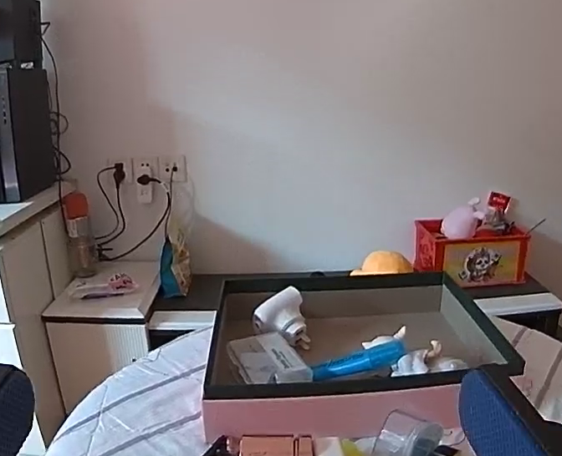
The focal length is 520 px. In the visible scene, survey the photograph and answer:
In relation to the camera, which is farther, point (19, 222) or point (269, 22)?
point (269, 22)

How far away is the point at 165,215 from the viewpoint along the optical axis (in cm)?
158.9

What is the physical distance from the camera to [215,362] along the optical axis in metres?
0.471

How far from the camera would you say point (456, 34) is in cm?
152.3

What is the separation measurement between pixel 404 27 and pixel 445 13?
0.154m

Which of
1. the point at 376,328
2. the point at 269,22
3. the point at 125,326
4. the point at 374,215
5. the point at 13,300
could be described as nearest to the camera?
the point at 376,328

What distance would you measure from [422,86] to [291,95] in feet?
1.390

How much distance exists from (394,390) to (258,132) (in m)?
1.256

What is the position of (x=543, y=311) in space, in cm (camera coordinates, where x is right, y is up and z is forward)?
(76.2, -24.3, 134.3)

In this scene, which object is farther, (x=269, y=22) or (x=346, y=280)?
(x=269, y=22)

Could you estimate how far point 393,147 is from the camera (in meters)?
1.602

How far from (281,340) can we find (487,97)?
1376 millimetres

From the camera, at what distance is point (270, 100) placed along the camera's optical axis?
155.2 centimetres

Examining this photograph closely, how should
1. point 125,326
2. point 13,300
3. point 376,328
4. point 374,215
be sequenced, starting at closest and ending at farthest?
point 376,328 → point 13,300 → point 125,326 → point 374,215

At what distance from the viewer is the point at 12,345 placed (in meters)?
1.141

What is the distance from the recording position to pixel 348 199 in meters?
1.636

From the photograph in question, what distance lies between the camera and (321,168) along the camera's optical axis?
160.9 centimetres

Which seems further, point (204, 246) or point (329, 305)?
point (204, 246)

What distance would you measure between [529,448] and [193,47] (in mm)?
1574

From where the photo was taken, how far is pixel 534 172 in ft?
5.383

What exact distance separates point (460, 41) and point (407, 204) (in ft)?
1.857

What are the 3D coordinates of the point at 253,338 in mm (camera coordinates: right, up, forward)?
(-27, -113, 520)

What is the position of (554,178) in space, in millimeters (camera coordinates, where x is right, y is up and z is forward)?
(976, 172, 1649)
